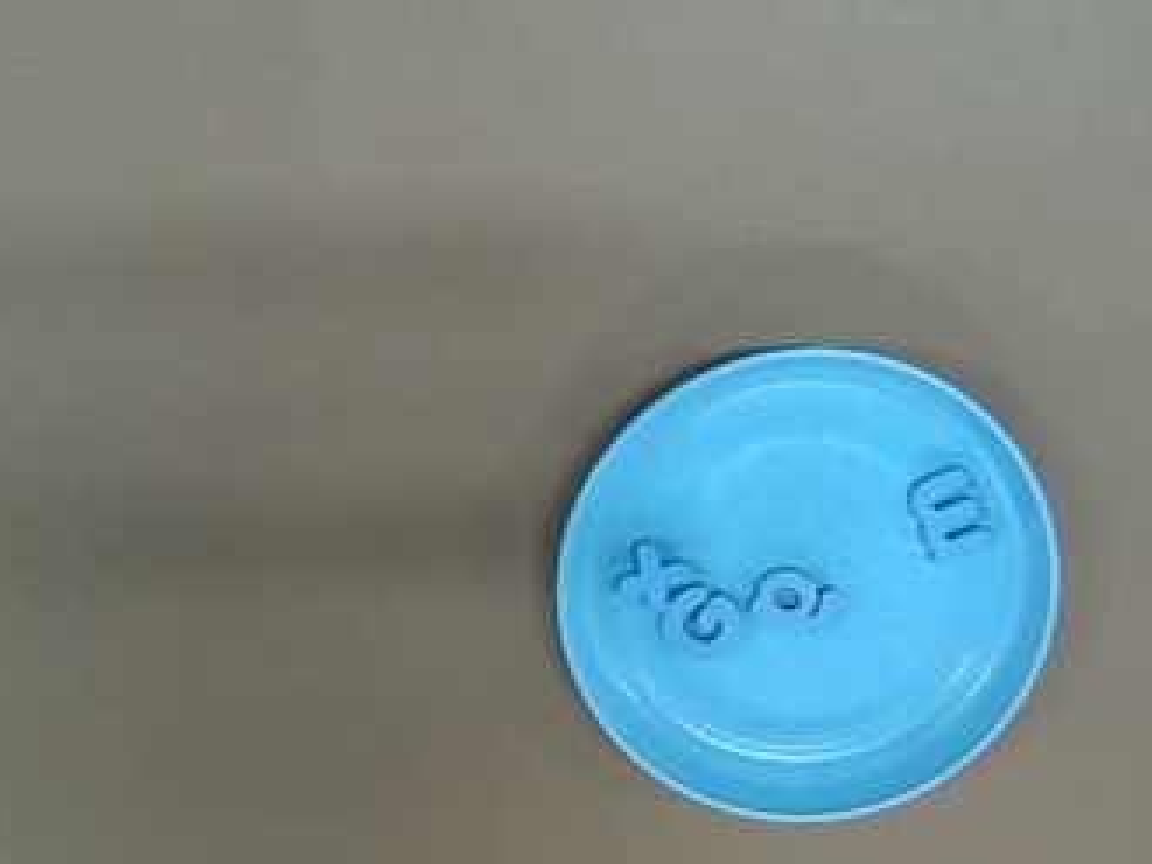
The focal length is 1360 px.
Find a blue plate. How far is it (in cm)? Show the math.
Location: (765, 729)
Opposite edges: (554, 585), (1059, 585)
Size in pixels = 1059 − 554 = 505 px
Real size ≈ 19.8 cm
Distance from the camera = focal length × real size ÷ size in pixels = 1360 × 19.8 ÷ 505 = 53.3 cm
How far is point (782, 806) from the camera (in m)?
0.560
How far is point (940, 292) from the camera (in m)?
0.524
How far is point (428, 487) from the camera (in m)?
0.539
